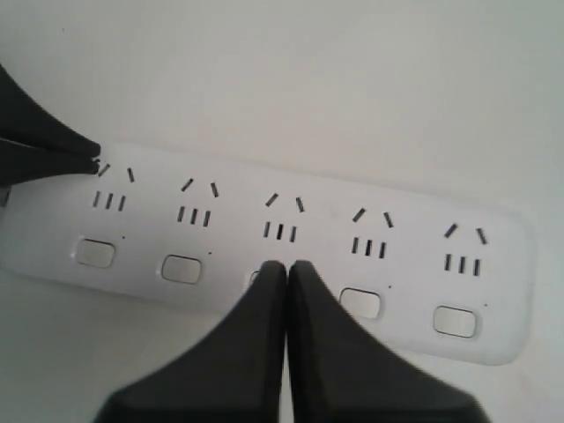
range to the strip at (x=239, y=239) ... 21.1 centimetres
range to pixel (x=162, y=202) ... 21.7 centimetres
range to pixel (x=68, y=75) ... 24.4 centimetres
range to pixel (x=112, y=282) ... 21.2 centimetres
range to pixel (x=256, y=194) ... 21.5 centimetres
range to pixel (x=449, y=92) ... 23.4 centimetres
